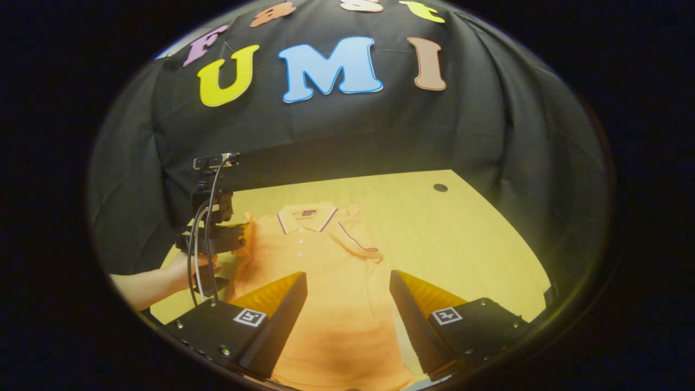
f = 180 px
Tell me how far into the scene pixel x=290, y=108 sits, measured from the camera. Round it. ~51 cm.
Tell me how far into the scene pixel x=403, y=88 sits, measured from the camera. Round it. ~48 cm.
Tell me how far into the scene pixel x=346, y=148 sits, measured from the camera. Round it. ~61 cm.
